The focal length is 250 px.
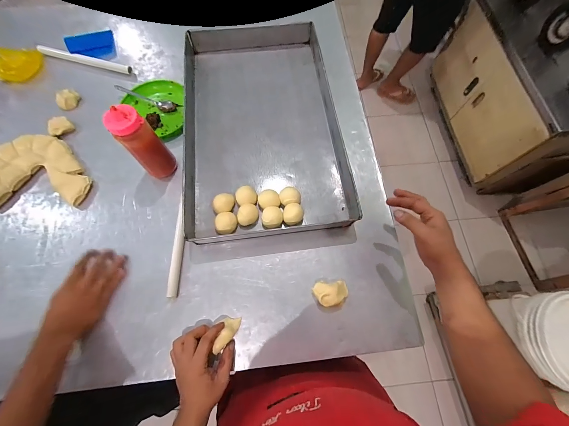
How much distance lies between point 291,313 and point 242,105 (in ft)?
1.754

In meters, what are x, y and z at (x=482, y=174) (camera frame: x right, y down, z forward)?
(1.043, -0.201, 1.306)

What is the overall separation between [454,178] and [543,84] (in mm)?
558

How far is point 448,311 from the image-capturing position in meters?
0.389

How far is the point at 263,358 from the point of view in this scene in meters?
0.479

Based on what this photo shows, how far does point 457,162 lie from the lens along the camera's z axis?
60.22 inches

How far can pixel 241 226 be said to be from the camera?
0.549 meters

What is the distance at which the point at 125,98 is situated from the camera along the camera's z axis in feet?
2.173

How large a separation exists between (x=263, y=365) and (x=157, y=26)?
1.006 meters

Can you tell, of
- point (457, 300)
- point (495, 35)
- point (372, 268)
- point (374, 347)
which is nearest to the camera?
point (457, 300)

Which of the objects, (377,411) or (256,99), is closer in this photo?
(377,411)

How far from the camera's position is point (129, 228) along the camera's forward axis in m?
0.548

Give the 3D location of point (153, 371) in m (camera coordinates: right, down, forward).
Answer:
(-0.248, 0.301, 0.470)

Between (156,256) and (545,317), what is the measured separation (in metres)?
1.186

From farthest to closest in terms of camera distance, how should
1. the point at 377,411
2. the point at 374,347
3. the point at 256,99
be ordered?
1. the point at 256,99
2. the point at 374,347
3. the point at 377,411

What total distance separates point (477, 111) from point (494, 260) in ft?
2.789

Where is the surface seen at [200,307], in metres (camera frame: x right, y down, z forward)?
(-0.169, 0.190, 0.498)

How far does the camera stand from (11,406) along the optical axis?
1.115ft

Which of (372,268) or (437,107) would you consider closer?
(372,268)

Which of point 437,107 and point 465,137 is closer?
point 465,137

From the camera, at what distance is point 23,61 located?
63.7cm

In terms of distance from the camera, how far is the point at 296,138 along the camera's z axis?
639 mm

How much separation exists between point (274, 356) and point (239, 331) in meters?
0.084
